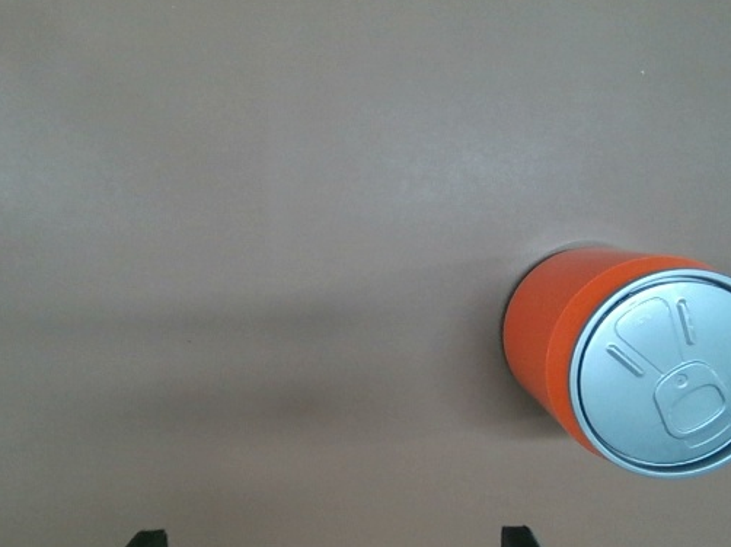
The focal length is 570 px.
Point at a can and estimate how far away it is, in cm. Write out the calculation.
Location: (653, 354)
Endpoints: (593, 451), (693, 259)
Span in pixels = sqrt((693 - 593)^2 + (451 - 259)^2) = 216 px
Actual span ≈ 16.7 cm
Distance from the camera = focal length * actual span / span in pixels = 570 * 16.7 / 216 = 44.1 cm
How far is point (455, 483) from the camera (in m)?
0.670
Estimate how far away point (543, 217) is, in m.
0.610
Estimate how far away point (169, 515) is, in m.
0.684
